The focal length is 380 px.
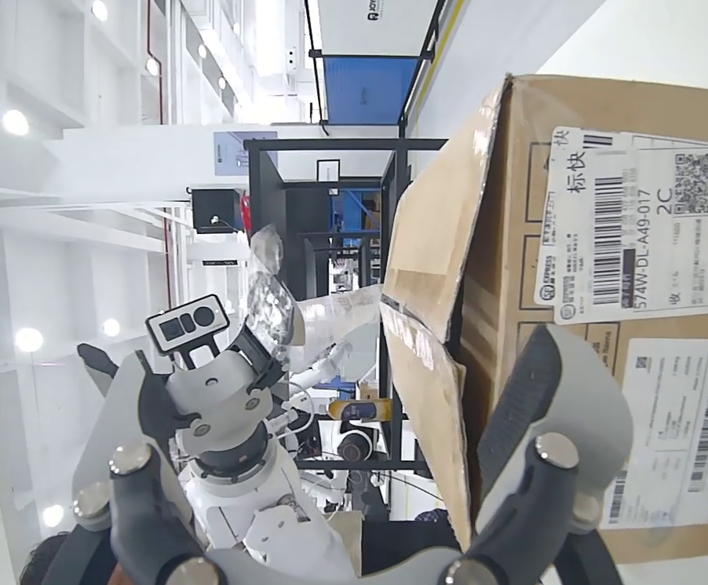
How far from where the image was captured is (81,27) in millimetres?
3970

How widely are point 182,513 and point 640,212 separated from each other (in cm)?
20.2

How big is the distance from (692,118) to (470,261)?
0.12 metres

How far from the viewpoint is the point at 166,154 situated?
341.7cm

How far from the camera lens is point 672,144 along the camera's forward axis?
0.16 m

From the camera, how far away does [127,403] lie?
9.0cm

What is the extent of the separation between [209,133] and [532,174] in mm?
3738

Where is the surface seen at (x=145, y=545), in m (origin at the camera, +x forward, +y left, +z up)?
(0.062, 0.036, -0.044)

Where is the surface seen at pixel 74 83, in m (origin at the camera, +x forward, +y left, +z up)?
(4.028, 3.015, 2.245)

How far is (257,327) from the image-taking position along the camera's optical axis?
0.27 meters

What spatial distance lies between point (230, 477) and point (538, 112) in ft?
1.07

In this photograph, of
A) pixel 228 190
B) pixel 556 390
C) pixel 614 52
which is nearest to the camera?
pixel 556 390

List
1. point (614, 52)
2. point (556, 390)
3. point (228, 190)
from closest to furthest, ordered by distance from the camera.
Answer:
point (556, 390) → point (614, 52) → point (228, 190)

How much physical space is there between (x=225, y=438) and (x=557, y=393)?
0.825 feet

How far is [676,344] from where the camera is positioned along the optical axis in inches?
6.80

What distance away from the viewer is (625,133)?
0.528ft

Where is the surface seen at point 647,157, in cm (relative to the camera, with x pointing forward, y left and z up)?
(16.2, -12.8, 5.8)

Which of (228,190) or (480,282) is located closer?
(480,282)

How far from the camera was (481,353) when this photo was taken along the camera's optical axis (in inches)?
7.58

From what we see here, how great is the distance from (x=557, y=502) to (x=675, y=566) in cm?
30.6

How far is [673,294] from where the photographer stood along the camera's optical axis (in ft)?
0.56

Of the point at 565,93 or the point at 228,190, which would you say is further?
the point at 228,190

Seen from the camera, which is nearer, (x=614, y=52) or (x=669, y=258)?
(x=669, y=258)
